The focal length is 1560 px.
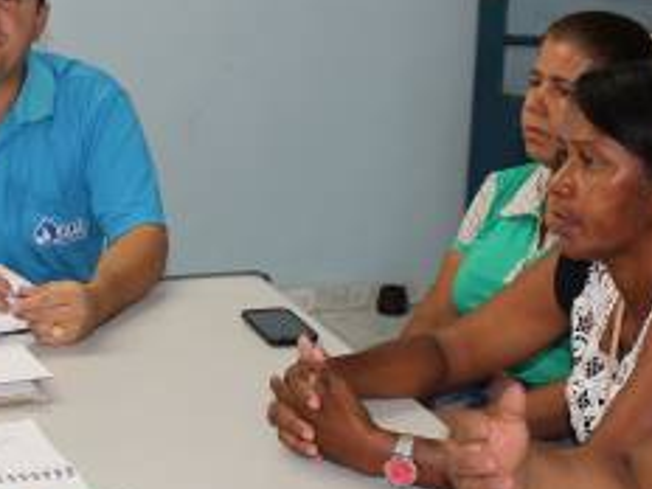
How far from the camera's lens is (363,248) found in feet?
15.6

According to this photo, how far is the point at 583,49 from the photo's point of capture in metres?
2.77

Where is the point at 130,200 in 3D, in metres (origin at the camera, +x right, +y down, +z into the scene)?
(-0.36, -0.08, 2.86)

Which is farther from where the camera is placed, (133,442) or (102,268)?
(102,268)

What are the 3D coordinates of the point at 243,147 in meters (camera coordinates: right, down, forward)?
(-0.24, -0.28, 4.54)

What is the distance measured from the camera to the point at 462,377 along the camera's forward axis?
8.02ft

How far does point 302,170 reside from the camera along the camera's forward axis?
4622 millimetres

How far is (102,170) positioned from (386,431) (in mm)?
1129

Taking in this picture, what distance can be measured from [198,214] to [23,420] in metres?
2.53

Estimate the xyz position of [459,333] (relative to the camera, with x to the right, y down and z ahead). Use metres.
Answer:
(0.21, 0.14, 2.47)

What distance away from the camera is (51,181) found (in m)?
2.88

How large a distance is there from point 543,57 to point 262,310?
71cm

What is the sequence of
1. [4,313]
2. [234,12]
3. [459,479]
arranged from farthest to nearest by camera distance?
[234,12] → [4,313] → [459,479]

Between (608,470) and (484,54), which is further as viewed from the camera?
(484,54)

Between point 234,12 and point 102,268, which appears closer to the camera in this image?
point 102,268

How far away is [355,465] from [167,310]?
2.44 ft

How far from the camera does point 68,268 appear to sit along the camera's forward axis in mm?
2964

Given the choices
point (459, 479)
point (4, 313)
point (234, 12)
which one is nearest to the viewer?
point (459, 479)

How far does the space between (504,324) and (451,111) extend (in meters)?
2.27

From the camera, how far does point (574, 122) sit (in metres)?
2.23

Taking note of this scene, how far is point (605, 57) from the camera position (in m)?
2.76

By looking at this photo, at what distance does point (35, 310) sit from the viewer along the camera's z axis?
236cm

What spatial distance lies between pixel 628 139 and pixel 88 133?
3.73 feet
